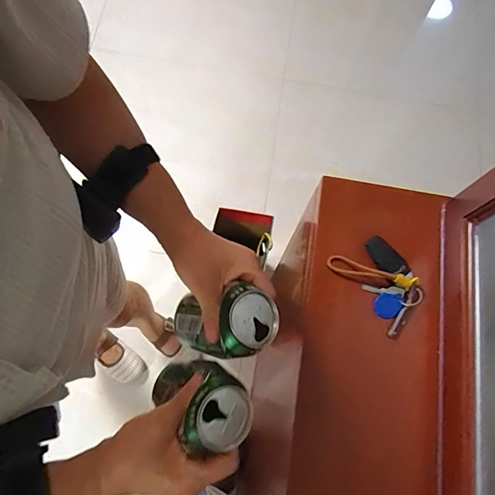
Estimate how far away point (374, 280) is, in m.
0.500
